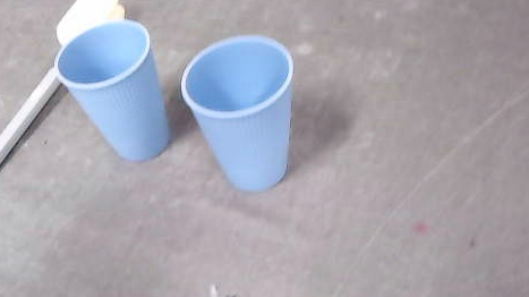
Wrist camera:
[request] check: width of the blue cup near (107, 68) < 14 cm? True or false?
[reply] true
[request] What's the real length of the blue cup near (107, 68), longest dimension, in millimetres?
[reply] about 116 mm
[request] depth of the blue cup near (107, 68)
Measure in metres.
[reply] about 0.464 m
